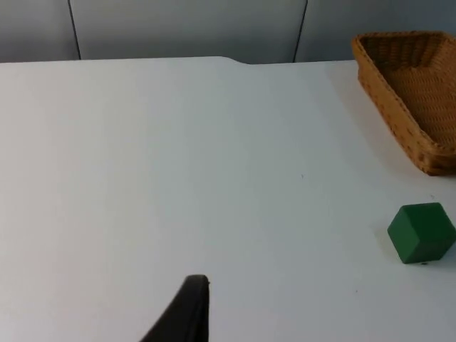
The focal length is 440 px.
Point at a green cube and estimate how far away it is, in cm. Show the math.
Location: (422, 231)
Endpoints: (418, 203), (425, 262)
Span in pixels = √((425 - 418)² + (262 - 203)²) = 59 px
Physical span ≈ 6.8 cm
Distance = focal length · physical span / span in pixels = 440 · 6.8 / 59 = 50.7 cm
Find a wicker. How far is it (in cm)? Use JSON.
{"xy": [407, 68], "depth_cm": 78.1}
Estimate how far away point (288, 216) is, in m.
0.551
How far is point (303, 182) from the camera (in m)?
0.592
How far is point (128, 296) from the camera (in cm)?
46.4
